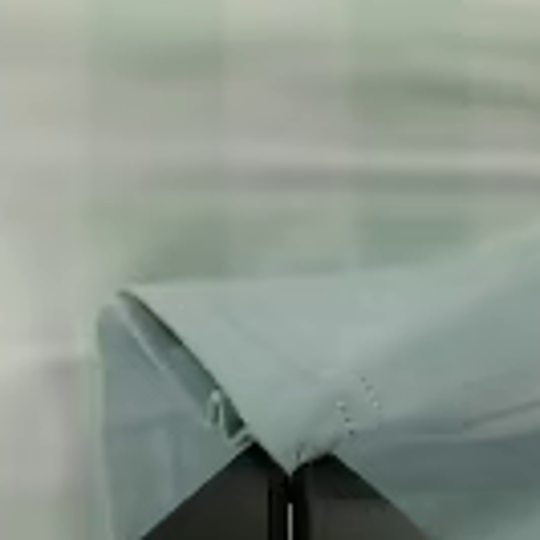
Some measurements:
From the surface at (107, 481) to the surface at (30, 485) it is 0.8 inches.
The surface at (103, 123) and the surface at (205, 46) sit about 1.5 inches from each other.
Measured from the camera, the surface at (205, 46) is 11.2 inches away.
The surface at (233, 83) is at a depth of 11.2 inches.
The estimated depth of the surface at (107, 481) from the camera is 10.0 inches.
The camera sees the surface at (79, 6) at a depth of 10.8 inches.
